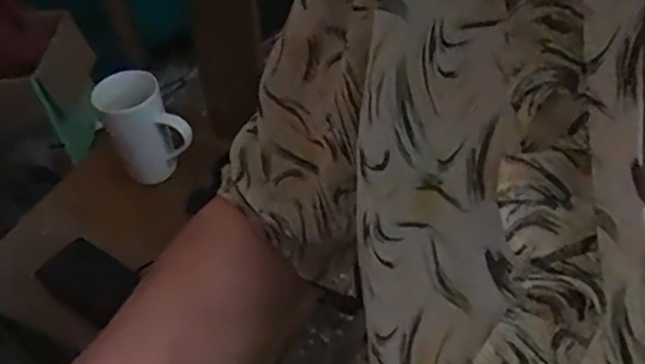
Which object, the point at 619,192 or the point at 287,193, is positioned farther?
the point at 287,193

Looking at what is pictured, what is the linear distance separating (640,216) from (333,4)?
0.575 ft

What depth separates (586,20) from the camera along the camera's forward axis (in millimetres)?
212

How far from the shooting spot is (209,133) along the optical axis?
3.268ft

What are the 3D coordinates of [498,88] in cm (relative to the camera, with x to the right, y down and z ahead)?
(6.6, -3.5, 24.6)

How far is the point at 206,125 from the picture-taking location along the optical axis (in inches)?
39.11

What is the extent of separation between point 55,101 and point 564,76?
4.869 ft

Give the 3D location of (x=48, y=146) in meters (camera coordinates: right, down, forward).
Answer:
(-0.631, -0.083, 1.517)

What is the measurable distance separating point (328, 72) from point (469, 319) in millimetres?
145

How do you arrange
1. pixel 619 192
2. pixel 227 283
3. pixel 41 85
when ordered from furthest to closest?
pixel 41 85 → pixel 227 283 → pixel 619 192

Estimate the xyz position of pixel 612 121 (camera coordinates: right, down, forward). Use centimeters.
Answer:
(8.7, -1.8, 19.9)

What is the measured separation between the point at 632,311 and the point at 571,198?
0.039 m

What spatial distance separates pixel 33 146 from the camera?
1476 millimetres

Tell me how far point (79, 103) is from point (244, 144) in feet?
4.232

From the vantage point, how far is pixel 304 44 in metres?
0.326

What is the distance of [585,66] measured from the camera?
0.212m

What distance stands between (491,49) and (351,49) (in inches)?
3.00

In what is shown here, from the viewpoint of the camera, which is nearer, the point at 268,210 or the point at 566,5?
the point at 566,5

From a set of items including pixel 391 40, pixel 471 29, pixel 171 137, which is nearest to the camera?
pixel 471 29

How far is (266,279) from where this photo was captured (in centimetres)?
40.0

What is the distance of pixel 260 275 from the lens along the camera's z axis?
39.7 centimetres

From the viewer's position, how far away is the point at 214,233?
0.393 m

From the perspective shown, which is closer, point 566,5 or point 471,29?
point 566,5
